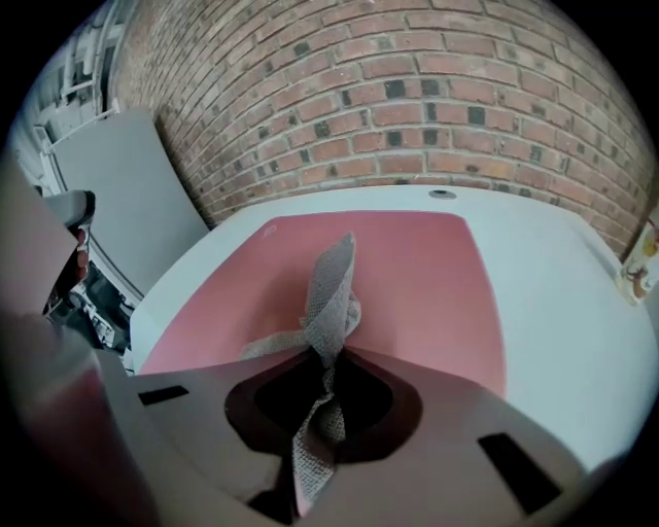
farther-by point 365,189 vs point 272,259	14.1 centimeters
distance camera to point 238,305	17.5 centimeters
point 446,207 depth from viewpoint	22.5 centimeters
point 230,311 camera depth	17.1 centimeters
